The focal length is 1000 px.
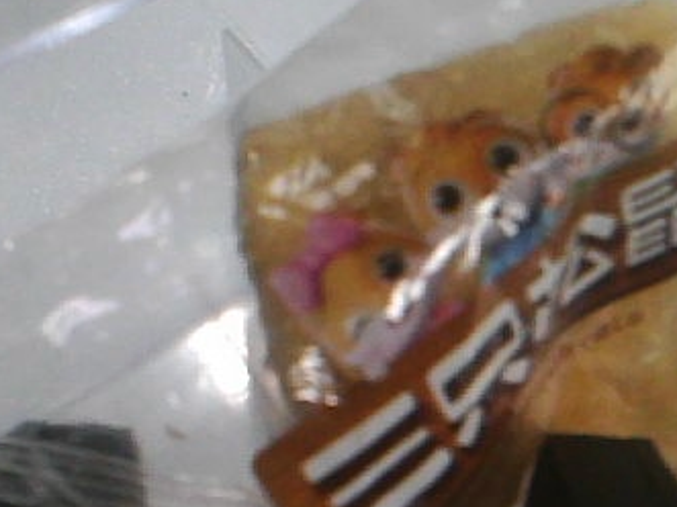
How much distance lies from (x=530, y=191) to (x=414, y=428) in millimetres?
32

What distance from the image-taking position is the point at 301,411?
10.8 centimetres

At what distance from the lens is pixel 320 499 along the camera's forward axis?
10.4cm

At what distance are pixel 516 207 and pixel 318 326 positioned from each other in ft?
0.090

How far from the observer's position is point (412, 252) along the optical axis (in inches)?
4.44

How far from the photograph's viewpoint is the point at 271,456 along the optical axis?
0.105 metres

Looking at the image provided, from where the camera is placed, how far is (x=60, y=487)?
93 millimetres

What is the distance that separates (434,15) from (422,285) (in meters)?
0.270

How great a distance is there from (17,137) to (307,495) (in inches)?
10.06

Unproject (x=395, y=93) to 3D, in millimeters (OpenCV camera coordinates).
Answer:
(7, -21, 130)

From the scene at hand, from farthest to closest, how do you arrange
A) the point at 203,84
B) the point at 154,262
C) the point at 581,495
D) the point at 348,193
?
1. the point at 203,84
2. the point at 154,262
3. the point at 348,193
4. the point at 581,495

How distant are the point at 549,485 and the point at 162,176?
0.229 meters

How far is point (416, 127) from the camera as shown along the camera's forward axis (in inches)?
4.87

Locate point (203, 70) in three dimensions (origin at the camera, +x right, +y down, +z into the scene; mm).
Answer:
(-47, -63, 348)

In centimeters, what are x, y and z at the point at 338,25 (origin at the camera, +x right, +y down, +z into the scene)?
(0.0, -8.1, 36.0)

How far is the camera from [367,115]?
12.6cm

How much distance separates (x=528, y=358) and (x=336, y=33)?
259 mm

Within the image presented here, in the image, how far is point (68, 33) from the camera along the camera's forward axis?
35.7 centimetres

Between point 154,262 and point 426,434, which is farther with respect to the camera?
point 154,262

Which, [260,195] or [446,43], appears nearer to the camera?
[260,195]

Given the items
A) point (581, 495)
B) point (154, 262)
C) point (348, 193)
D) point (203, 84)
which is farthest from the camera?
point (203, 84)

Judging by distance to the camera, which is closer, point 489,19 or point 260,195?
point 260,195

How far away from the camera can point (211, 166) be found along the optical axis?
32.0cm
